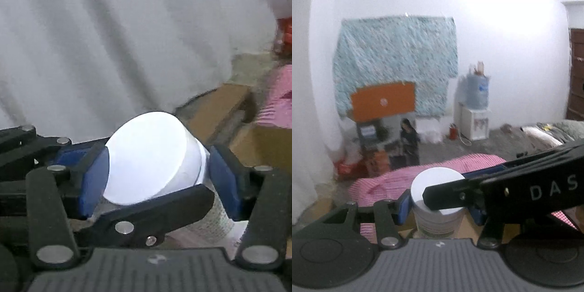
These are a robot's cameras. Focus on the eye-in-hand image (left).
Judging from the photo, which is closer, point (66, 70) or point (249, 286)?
point (249, 286)

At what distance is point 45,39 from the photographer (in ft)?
3.669

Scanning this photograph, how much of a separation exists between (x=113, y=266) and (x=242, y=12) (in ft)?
5.306

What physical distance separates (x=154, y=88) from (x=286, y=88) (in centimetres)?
88.8

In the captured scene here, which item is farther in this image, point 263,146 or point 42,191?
point 263,146

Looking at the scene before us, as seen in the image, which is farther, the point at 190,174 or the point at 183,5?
the point at 183,5

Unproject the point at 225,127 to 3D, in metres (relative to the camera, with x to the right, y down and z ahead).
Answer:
(0.253, -0.054, 1.088)

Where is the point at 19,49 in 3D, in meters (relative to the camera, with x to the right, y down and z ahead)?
(-0.420, -0.305, 1.064)

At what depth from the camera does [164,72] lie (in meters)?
1.433

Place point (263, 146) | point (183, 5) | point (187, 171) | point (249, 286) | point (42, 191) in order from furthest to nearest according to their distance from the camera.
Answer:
point (183, 5)
point (263, 146)
point (187, 171)
point (42, 191)
point (249, 286)

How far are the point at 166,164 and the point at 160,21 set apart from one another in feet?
4.292

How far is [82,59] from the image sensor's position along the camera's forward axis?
48.28 inches

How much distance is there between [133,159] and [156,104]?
4.448ft

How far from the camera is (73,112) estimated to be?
49.24 inches

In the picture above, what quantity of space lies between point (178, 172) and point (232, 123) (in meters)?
1.019

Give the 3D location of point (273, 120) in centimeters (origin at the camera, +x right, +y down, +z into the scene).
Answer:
(21.5, -3.9, 55.9)

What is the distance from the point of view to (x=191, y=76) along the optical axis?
4.950 ft

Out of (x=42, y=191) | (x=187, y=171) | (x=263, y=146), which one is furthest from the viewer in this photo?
(x=263, y=146)

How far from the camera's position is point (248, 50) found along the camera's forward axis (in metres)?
1.608

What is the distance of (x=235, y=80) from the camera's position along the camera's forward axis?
4.942 feet

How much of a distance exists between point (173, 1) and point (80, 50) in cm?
45.5

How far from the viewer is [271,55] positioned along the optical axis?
4.920ft

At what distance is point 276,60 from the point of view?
145.9 cm
